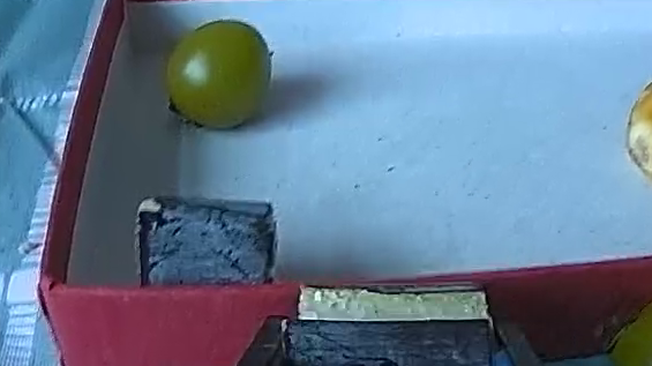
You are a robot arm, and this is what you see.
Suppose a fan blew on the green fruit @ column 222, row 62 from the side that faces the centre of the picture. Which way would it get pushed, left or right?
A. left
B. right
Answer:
A
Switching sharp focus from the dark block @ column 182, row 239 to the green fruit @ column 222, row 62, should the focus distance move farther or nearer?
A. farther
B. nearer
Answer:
A
